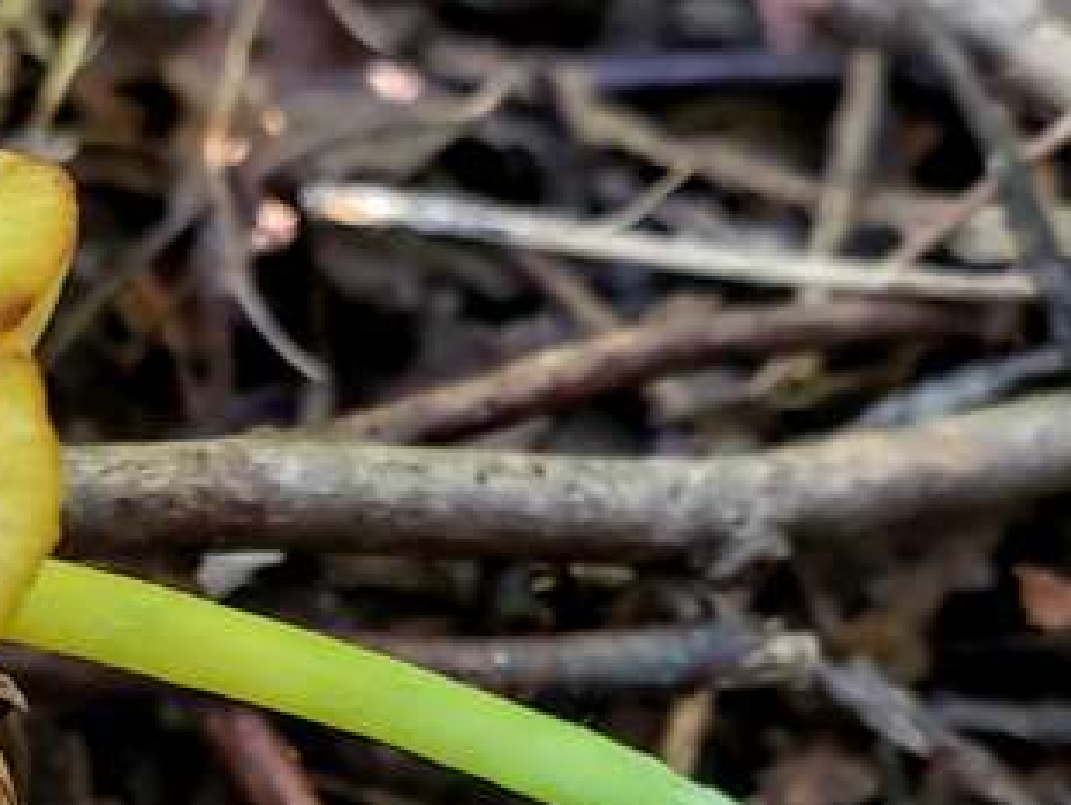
### camera to the dark brown stick located at x=644, y=364 distance pls
A: 72 mm B: 147 mm
B

### So how far away from us is the twig located at x=647, y=243 in this picture?
A: 156 mm B: 18 mm C: 76 mm D: 37 mm
A

### What's the camera depth reading for pixel x=913, y=388?
A: 148 mm B: 248 mm
A

### Checking: how far is pixel x=385, y=285 from my camera right now?
A: 156 mm B: 342 mm C: 231 mm
A

### Pick the farther one: pixel x=1041, y=488 or pixel x=343, y=70.
A: pixel x=1041, y=488 B: pixel x=343, y=70
B

### What's the 3D distance pixel x=1041, y=488 to the twig located at x=647, y=243? Roughly is fine.
24 mm

